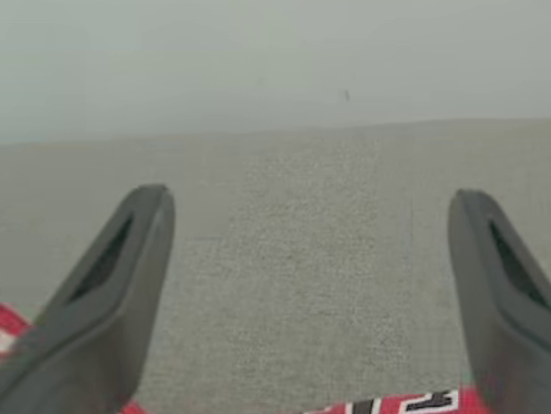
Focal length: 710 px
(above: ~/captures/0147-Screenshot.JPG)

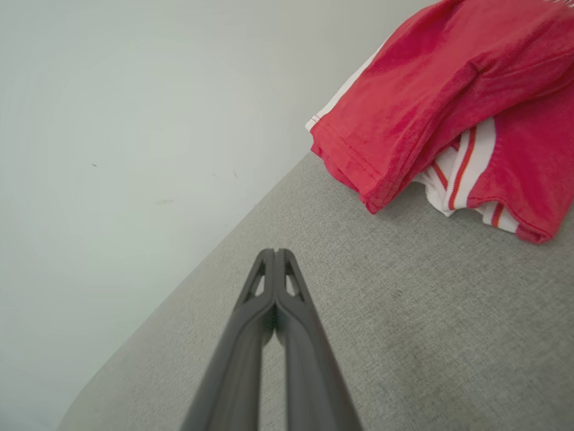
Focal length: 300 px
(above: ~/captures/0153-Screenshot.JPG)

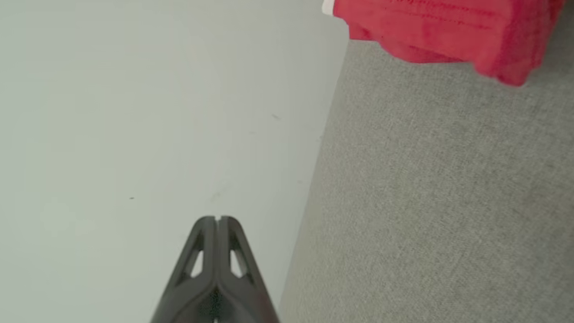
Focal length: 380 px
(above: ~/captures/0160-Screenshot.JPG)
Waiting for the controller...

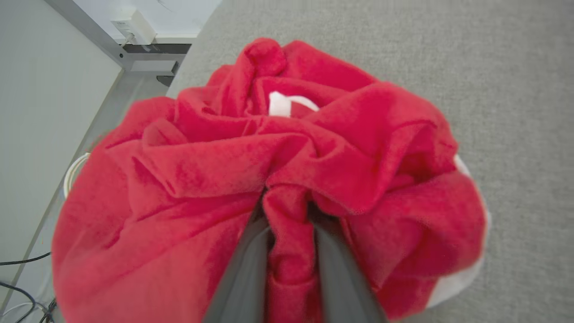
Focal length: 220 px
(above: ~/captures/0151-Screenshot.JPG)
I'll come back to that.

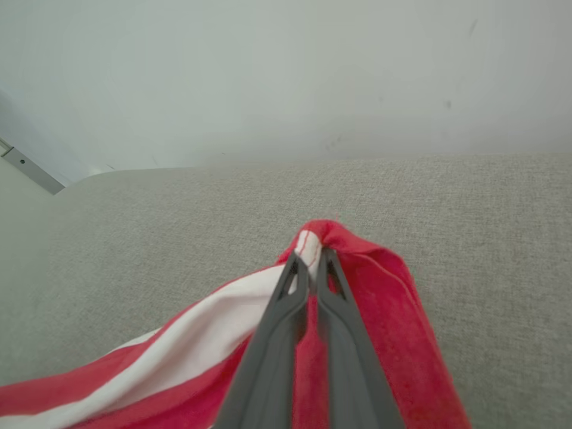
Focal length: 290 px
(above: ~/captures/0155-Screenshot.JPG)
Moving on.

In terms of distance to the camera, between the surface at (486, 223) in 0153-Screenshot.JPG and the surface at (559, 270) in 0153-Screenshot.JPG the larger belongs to the surface at (486, 223) in 0153-Screenshot.JPG.
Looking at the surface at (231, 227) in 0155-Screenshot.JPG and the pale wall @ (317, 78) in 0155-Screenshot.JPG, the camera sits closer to the surface at (231, 227) in 0155-Screenshot.JPG.
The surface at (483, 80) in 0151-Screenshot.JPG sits 11.4 centimeters from the camera.
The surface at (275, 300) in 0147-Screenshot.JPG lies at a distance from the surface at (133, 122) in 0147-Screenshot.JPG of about 51.6 centimeters.
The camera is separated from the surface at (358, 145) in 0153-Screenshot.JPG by 21.2 centimeters.
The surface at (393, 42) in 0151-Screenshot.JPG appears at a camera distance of 14.3 centimeters.
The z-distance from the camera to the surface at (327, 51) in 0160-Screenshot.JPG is 53.0 centimeters.
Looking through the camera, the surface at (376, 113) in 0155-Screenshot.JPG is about 41.4 centimeters away.
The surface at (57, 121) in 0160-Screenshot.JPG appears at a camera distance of 49.1 centimeters.
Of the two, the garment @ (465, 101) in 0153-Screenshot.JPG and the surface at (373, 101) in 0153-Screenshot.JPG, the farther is the surface at (373, 101) in 0153-Screenshot.JPG.
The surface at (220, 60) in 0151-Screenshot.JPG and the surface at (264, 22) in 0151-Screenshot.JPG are 5.7 centimeters apart.
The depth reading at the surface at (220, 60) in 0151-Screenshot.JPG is 19.7 centimeters.
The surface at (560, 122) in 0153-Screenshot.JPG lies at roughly 14.6 centimeters from the camera.
